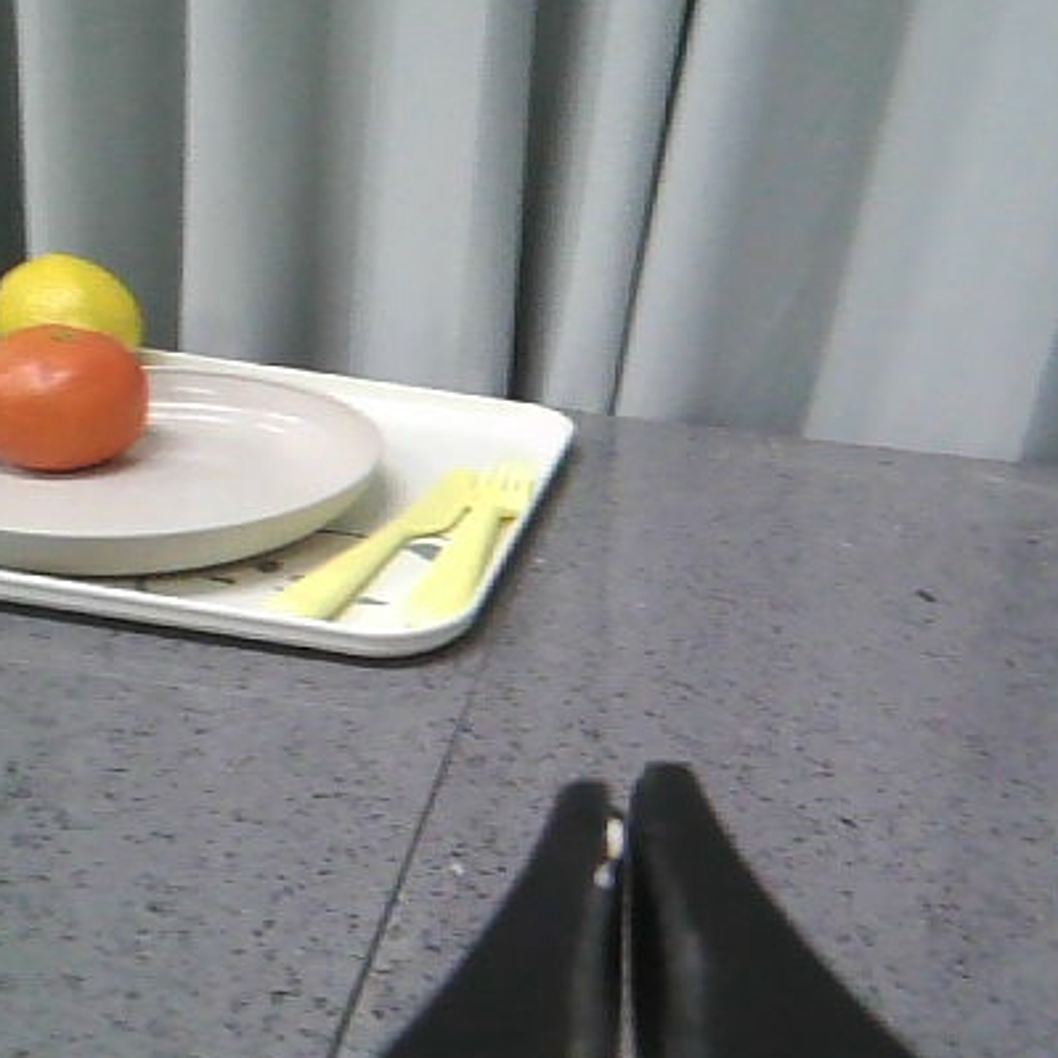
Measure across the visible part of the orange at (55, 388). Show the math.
Real span ≈ 6.0 cm
Edge pixels: (55, 327), (55, 470)
Span in pixels = 470 - 327 = 143 px
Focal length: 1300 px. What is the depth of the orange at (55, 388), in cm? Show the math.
Depth = focal length × real span / span in pixels = 1300 × 6.0 / 143 = 54.5 cm
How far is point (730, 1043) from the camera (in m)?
0.072
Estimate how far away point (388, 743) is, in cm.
40.4
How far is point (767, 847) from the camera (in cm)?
37.6
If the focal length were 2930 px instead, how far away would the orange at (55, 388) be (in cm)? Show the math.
Depth = focal length × real span / span in pixels = 2930 × 6.0 / 143 = 122.9 cm
